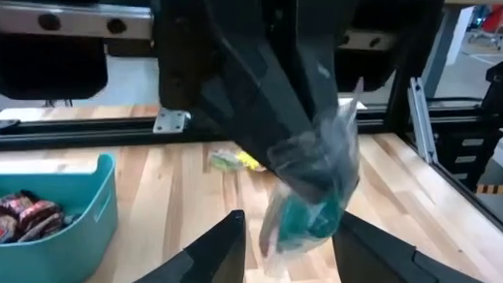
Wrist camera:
Could you tell me the side and height adjustment to line the gripper up with the teal bin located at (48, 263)?
A) right by 7.4 inches, down by 4.3 inches
B) left by 7.4 inches, down by 4.3 inches
C) right by 7.4 inches, up by 4.3 inches
D) left by 7.4 inches, up by 4.3 inches
B) left by 7.4 inches, down by 4.3 inches

Tell me whether the jaws would still fall short of the teal bin once pushed 3 inches along their axis.
A) No
B) Yes
B) Yes

